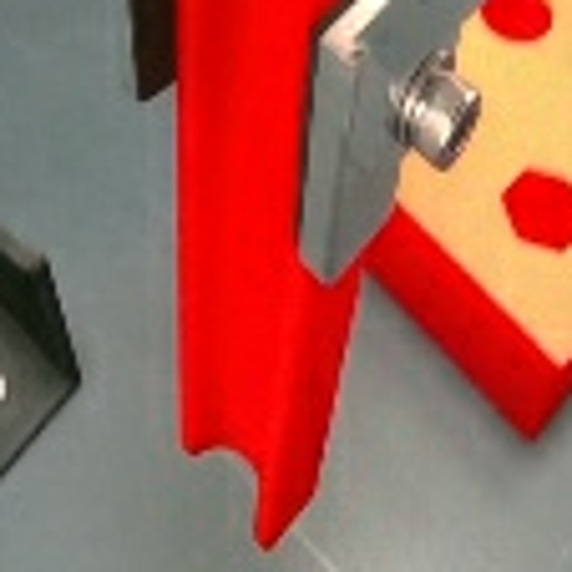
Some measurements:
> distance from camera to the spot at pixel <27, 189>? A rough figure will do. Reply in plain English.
It's 42 cm away.
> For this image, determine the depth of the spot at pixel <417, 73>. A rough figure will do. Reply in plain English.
It's about 11 cm away.
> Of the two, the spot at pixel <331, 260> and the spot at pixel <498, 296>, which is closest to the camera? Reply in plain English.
The spot at pixel <331, 260> is nearer.
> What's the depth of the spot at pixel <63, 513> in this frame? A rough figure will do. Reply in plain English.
Its depth is about 33 cm.
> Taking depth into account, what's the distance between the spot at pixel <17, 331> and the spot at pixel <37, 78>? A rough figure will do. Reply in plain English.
About 14 cm apart.
